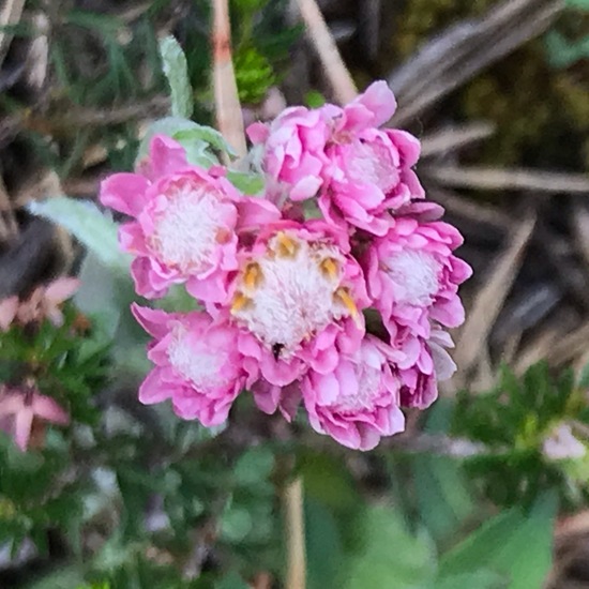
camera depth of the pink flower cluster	0.094 m
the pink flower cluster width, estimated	0.024 m
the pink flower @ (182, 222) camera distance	0.095 m
